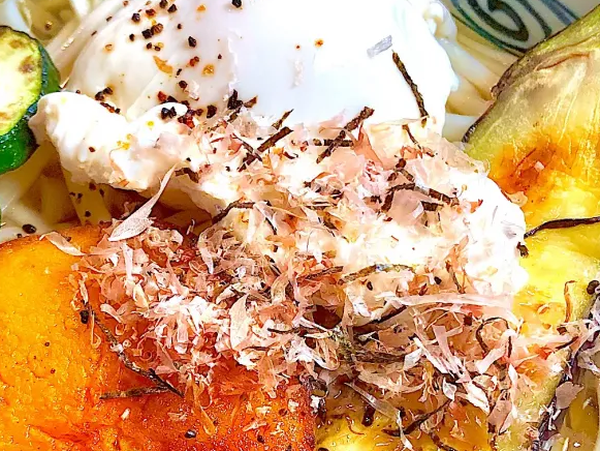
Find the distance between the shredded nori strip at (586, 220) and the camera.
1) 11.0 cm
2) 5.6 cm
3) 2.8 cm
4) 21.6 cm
4)
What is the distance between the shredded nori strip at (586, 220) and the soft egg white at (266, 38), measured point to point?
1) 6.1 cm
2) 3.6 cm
1)
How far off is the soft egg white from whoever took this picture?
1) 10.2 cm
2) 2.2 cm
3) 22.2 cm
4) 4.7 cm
3)
